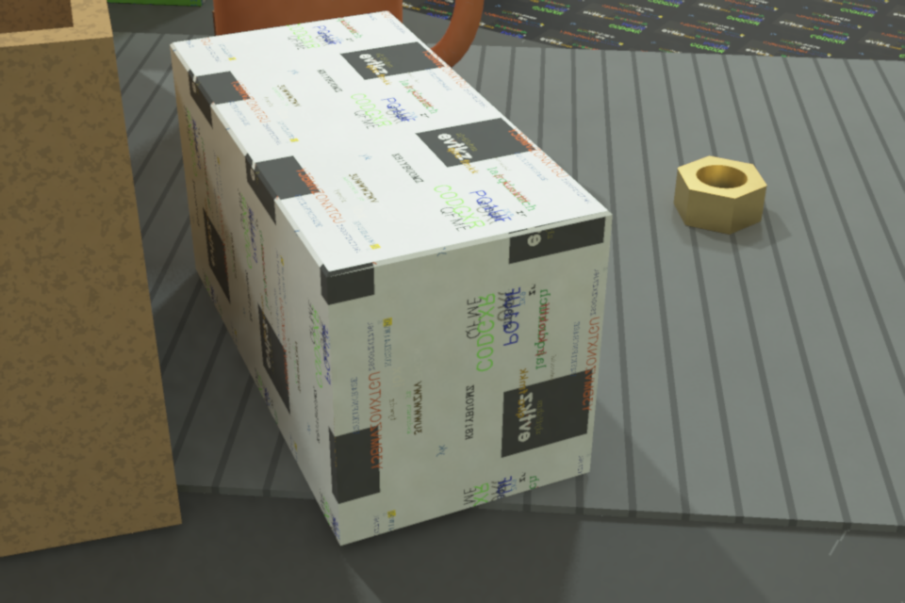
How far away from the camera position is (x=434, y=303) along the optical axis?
27.0 centimetres

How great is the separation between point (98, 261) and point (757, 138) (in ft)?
0.95

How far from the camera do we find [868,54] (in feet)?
7.93

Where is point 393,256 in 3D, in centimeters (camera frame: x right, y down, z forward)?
(-1.2, -0.9, 26.1)

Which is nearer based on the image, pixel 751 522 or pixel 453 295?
pixel 453 295

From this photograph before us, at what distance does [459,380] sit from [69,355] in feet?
0.27

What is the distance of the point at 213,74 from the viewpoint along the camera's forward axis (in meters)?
0.34

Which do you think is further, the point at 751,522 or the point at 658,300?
the point at 658,300

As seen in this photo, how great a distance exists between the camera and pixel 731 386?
34.8cm

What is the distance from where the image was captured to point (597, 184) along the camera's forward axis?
0.45m

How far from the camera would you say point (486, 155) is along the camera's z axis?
299 mm

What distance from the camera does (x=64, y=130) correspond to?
243mm

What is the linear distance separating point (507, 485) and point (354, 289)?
74 mm

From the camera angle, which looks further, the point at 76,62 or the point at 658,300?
the point at 658,300

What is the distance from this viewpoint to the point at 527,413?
0.977 ft

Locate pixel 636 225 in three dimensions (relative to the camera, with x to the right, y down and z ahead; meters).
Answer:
(0.060, -0.025, 0.421)

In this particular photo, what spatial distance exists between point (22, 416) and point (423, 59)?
14.2cm

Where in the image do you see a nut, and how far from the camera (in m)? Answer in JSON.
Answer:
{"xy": [719, 195], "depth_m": 0.411}
